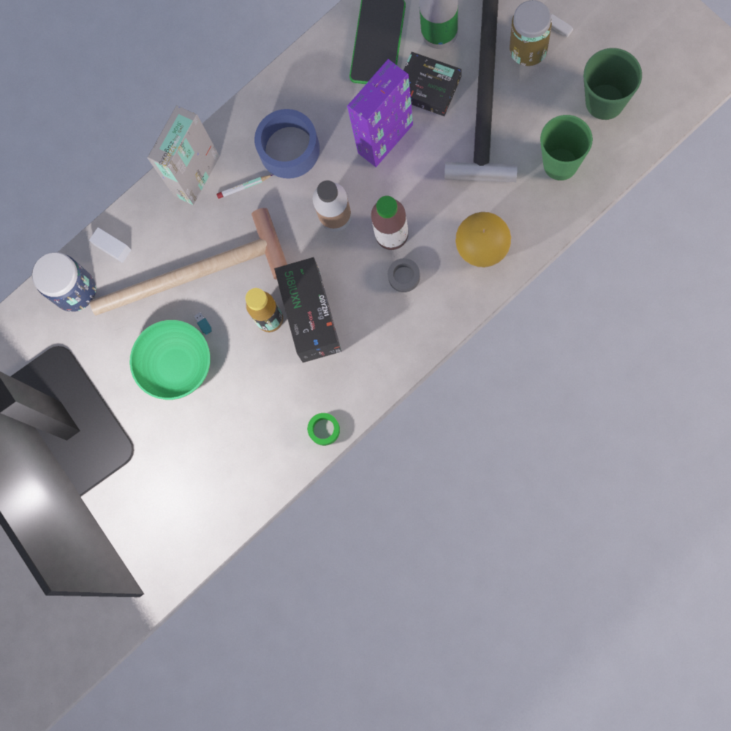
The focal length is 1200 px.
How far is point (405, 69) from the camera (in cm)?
187.5
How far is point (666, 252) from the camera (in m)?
2.700
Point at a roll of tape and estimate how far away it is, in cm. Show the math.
Location: (400, 264)
Edge pixels: (403, 258), (403, 292)
Size in pixels = 292 - 258 = 34 px
Real size: about 5.2 cm
Distance = focal length * real size / size in pixels = 1200 * 5.2 / 34 = 183.5 cm
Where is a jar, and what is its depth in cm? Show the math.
Location: (63, 281)
Edge pixels: (36, 261), (89, 300)
Size in pixels = sqrt((89 - 36)^2 + (300 - 261)^2) = 66 px
Real size: about 10.3 cm
Distance = focal length * real size / size in pixels = 1200 * 10.3 / 66 = 187.3 cm
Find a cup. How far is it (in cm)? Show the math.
Location: (564, 145)
Edge pixels: (566, 115), (566, 179)
Size in pixels = 179 - 115 = 64 px
Real size: about 9.9 cm
Distance = focal length * real size / size in pixels = 1200 * 9.9 / 64 = 185.6 cm
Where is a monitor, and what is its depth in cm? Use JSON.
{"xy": [43, 486], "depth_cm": 151.7}
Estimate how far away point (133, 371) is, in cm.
180.3
